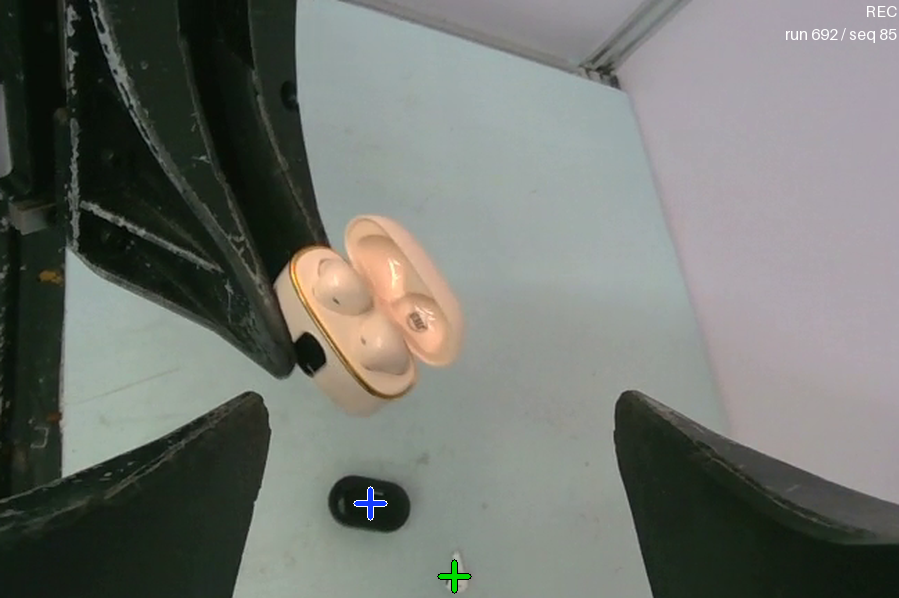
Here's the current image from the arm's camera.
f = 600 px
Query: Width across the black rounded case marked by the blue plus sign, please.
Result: 0.038 m
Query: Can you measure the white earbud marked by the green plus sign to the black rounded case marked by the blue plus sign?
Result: 0.102 m
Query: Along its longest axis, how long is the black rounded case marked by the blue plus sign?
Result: 0.064 m
